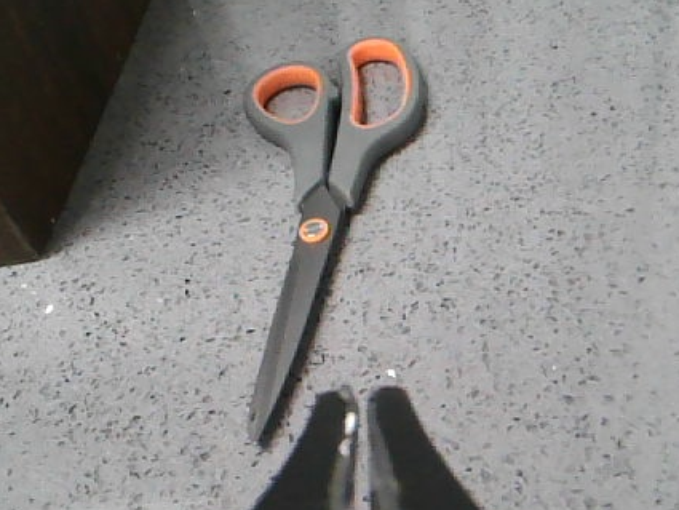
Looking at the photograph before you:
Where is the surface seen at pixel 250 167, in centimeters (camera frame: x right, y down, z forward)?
(-3.7, -3.7, 32.5)

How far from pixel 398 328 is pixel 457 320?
1.9cm

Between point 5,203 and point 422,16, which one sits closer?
point 5,203

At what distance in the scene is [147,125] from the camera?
360 mm

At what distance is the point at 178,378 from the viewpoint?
0.258 meters

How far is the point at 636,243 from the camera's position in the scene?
25.6cm

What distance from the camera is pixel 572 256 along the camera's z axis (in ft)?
0.847

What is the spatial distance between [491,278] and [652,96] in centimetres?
11.0

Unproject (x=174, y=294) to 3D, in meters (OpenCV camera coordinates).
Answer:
(-0.059, 0.014, 0.284)

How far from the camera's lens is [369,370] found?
0.244 metres

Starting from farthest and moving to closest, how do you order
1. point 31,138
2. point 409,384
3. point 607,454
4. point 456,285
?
point 31,138 > point 456,285 > point 409,384 > point 607,454

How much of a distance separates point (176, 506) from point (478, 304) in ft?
0.359

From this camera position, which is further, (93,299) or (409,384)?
(93,299)

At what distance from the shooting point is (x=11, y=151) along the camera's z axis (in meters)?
0.295

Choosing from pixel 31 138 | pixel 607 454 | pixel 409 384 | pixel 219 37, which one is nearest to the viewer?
pixel 607 454

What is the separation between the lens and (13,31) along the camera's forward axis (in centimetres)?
30.0

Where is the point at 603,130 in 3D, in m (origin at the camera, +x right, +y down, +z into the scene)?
(0.101, -0.048, 0.296)

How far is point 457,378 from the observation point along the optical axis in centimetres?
23.5

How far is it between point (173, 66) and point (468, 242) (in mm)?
197

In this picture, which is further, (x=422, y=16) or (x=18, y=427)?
(x=422, y=16)

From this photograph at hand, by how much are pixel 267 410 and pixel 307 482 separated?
15.0 centimetres

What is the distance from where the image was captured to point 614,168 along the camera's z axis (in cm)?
28.1

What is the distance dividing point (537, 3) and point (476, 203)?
137 millimetres
